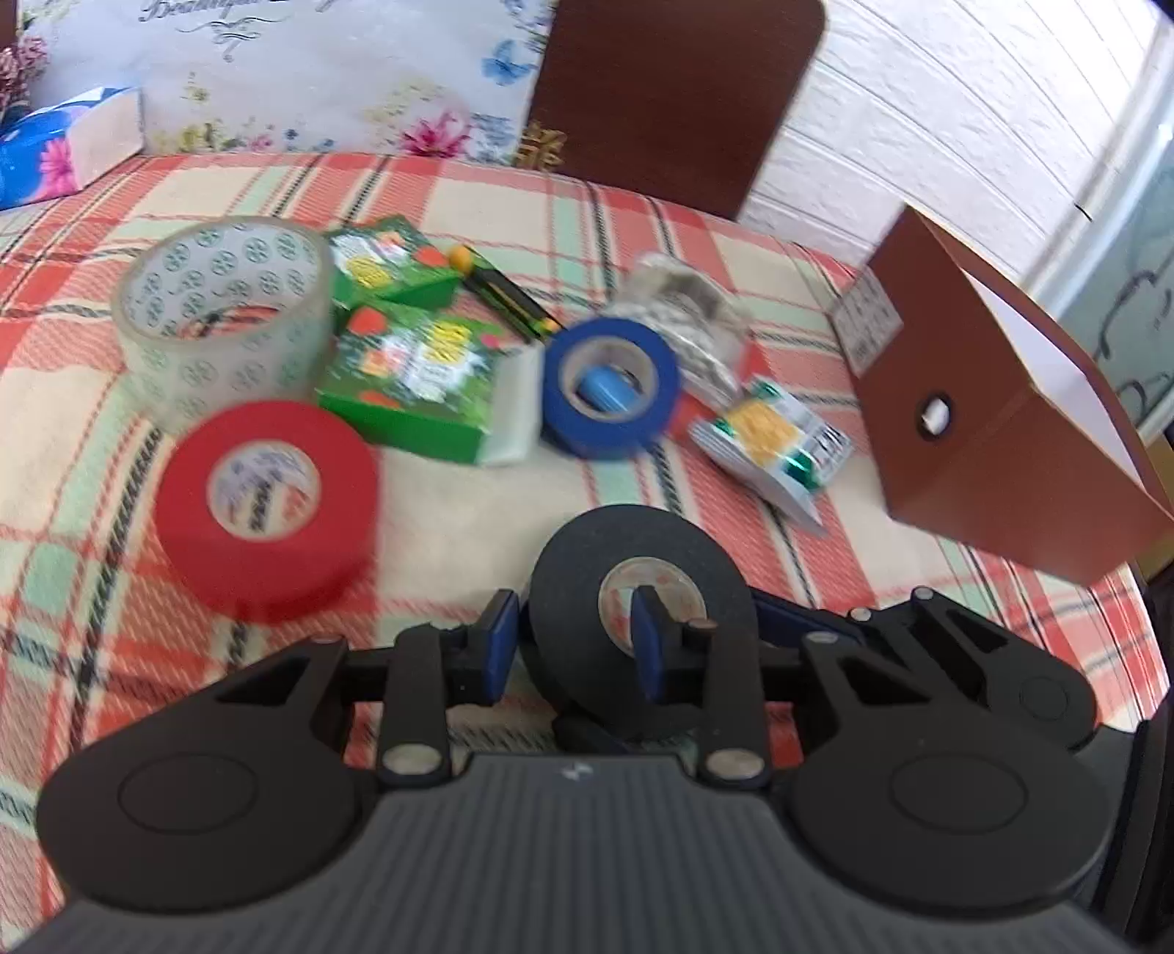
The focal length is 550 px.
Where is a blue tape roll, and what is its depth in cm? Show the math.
Position in the image: (585, 435)
Endpoints: (543, 387), (679, 387)
Apparent size = 679 - 543 = 136 px
True size ≈ 5.2 cm
Distance from the camera = focal length · true size / apparent size = 550 · 5.2 / 136 = 21.0 cm
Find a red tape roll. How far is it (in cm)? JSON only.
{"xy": [254, 468], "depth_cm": 15.3}
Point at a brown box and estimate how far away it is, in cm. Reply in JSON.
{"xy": [1037, 472], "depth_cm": 19.6}
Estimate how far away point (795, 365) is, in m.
0.301
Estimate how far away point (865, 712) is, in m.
0.065
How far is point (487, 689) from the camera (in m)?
0.097
